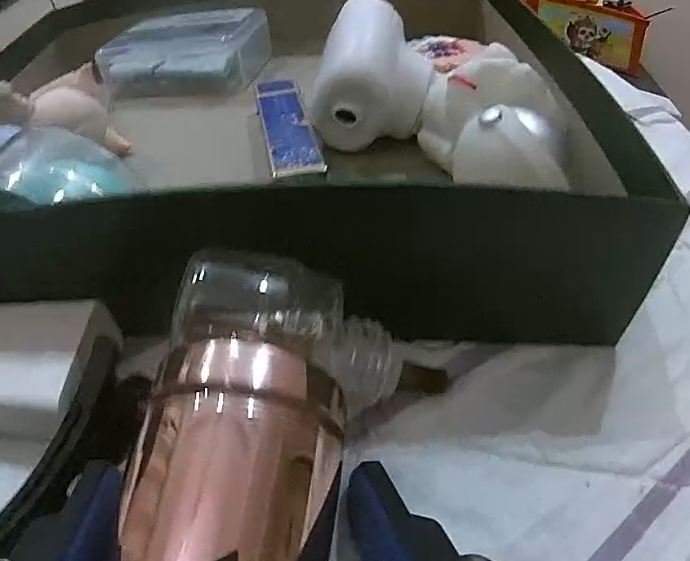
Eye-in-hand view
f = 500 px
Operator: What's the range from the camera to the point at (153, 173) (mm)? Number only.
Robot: 205
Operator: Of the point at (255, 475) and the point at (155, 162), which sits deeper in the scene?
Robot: point at (155, 162)
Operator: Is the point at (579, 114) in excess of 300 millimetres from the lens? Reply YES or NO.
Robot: NO
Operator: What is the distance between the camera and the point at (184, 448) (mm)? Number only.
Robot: 87
